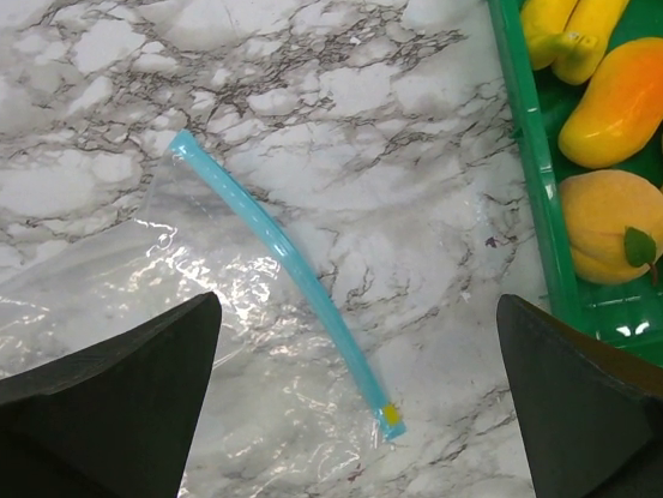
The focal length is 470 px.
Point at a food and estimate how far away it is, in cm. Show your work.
Position in the image: (634, 88)
Endpoints: (590, 81), (660, 123)
Size in pixels = √((660 - 590)² + (123 - 81)²) = 82 px
True size ≈ 5.7 cm
Depth = focal length · true size / size in pixels = 470 · 5.7 / 82 = 32.7 cm
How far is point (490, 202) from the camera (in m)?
0.367
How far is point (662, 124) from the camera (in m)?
0.368
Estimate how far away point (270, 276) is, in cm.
35.7
